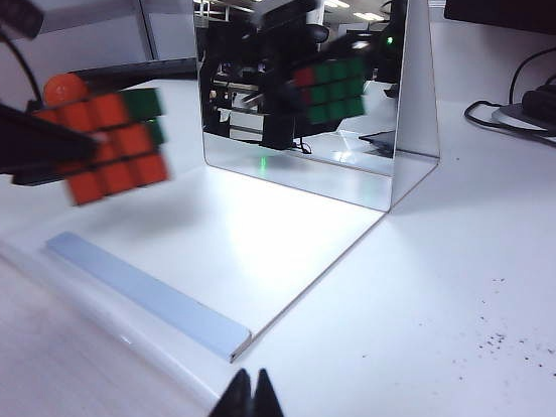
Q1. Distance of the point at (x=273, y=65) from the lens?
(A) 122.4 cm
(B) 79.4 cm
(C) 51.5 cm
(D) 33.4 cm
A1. D

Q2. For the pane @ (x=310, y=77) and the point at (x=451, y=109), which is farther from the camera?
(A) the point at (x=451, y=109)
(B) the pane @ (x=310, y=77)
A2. A

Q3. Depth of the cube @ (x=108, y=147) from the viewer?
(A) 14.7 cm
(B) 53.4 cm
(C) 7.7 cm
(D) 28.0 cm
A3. D

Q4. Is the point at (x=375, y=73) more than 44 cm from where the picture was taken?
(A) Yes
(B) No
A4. B

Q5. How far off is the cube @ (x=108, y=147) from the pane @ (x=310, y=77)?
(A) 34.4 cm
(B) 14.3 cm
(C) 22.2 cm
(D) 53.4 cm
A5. B

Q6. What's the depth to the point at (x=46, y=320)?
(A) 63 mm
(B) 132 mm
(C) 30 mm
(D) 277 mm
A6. D

